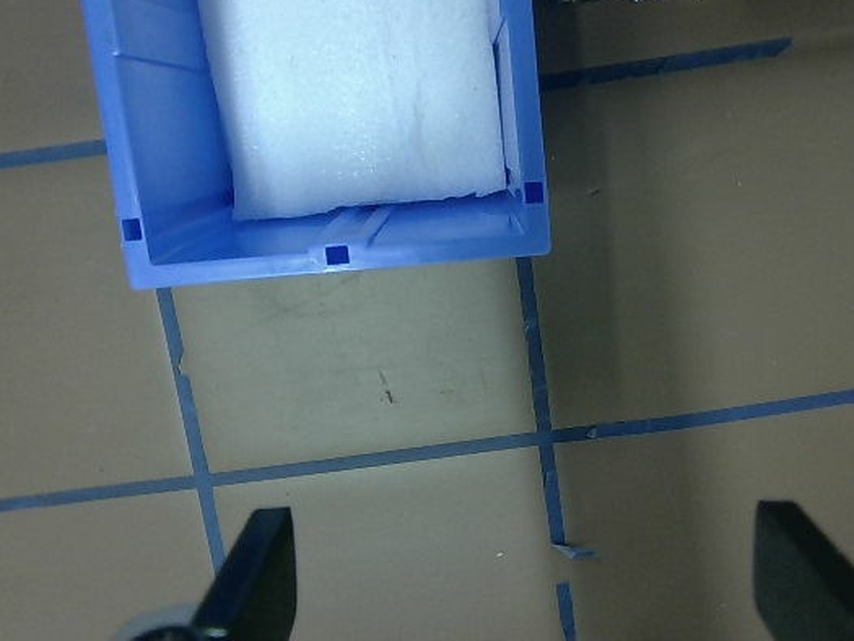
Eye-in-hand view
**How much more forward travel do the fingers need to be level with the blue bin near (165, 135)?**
About 23.8 cm, forward only.

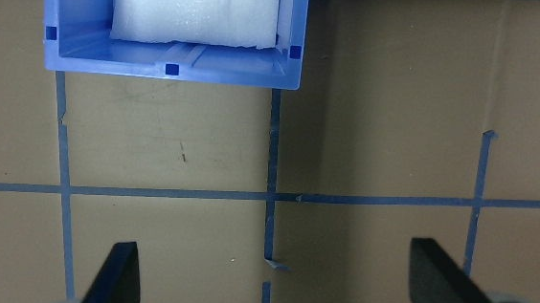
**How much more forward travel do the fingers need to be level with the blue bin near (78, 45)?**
About 23.0 cm, forward only.

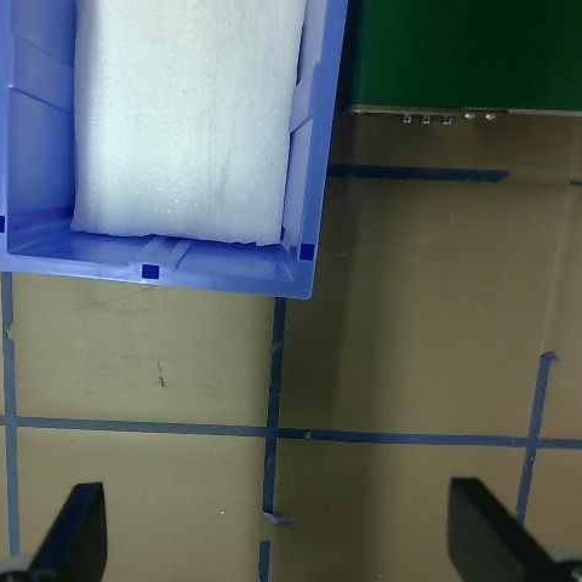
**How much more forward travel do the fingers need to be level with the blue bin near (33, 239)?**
About 23.2 cm, forward only.

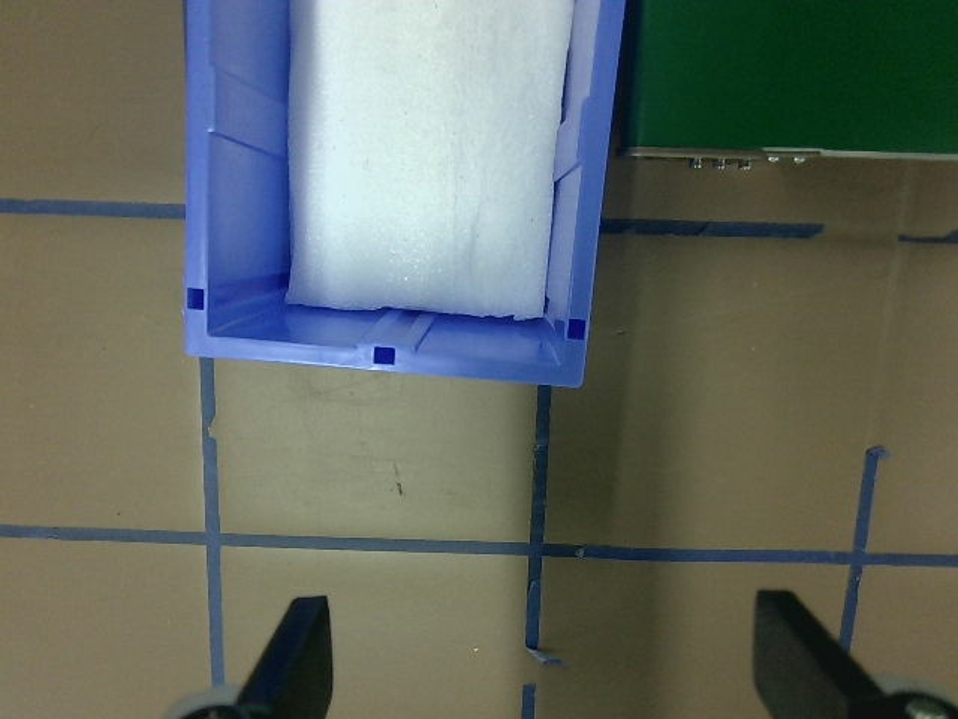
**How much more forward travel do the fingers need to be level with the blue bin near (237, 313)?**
About 22.8 cm, forward only.

